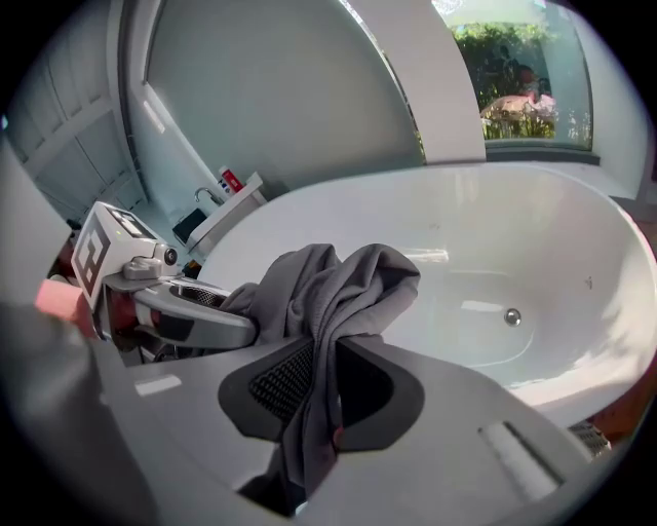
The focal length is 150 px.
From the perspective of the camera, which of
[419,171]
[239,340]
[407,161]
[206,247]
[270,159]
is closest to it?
[239,340]

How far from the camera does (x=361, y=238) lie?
2.252 ft

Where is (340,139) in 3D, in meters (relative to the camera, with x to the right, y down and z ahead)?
(0.062, -0.555, 0.610)

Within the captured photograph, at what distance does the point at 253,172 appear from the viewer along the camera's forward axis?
959 mm

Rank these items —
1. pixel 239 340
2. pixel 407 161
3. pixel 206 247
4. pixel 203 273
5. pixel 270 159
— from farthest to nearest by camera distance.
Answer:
pixel 270 159
pixel 206 247
pixel 407 161
pixel 203 273
pixel 239 340

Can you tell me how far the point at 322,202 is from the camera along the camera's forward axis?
2.092 ft

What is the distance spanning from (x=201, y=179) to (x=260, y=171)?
711 mm

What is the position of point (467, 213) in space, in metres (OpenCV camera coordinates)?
(0.466, -0.154, 0.398)

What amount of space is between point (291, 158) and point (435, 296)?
98.9 centimetres

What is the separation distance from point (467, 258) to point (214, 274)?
962 mm

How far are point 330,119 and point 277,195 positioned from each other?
641 millimetres

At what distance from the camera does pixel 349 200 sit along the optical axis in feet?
1.939

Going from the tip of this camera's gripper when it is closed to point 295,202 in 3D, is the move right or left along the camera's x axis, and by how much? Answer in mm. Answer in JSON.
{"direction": "left", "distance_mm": 133}

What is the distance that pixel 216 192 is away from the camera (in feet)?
3.948

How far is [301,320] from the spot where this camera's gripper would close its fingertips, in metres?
0.015

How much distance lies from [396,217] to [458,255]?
0.980 feet

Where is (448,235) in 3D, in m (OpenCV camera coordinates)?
(0.452, -0.089, 0.489)

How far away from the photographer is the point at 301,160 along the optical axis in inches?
30.50

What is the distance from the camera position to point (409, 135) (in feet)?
1.579

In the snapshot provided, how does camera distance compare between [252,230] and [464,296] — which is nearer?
[464,296]

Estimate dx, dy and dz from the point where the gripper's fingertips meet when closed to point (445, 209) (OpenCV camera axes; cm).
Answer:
(40.5, -22.3, 32.9)

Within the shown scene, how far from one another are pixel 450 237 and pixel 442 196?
168 millimetres

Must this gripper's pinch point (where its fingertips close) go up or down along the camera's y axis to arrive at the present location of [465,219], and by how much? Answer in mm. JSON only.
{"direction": "up", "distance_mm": 190}

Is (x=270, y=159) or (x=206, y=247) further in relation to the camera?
(x=270, y=159)

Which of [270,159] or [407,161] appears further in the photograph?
[270,159]

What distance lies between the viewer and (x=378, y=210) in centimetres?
56.4

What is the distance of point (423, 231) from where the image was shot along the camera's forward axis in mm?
535
